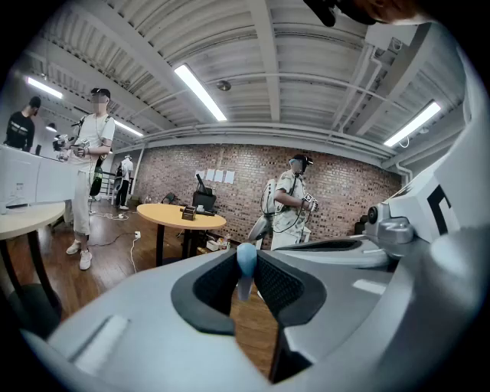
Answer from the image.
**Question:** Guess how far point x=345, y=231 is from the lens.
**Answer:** I'd estimate 191.8 cm.

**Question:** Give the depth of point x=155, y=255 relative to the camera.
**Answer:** Point x=155, y=255 sits about 132.9 cm away.

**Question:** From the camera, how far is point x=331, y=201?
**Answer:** It's about 207.5 cm away.

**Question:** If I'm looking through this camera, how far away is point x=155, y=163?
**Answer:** I'd estimate 366.1 cm.

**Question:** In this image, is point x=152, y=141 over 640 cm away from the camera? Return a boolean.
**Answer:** false

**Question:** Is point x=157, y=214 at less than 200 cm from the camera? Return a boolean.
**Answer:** true

